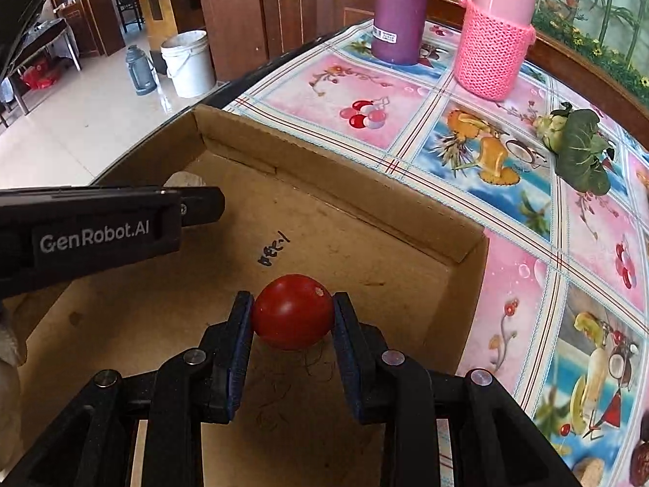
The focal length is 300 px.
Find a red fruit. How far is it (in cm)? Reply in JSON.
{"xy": [292, 313], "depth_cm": 9.8}
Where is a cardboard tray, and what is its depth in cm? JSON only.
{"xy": [409, 260], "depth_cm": 15.8}
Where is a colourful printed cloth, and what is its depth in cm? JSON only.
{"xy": [460, 157], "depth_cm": 20.8}
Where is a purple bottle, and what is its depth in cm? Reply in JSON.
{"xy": [400, 45], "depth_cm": 28.7}
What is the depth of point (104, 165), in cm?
140.6
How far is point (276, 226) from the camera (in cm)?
17.5
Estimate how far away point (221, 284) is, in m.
0.154
